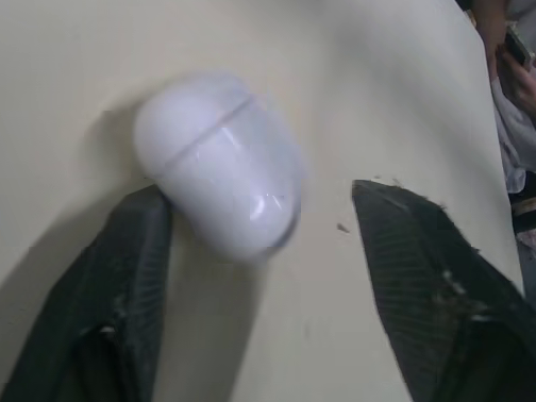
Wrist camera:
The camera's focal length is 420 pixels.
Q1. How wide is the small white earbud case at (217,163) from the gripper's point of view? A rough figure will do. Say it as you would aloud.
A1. Four centimetres.

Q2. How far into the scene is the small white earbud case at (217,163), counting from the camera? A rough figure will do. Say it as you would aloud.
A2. Nine centimetres.

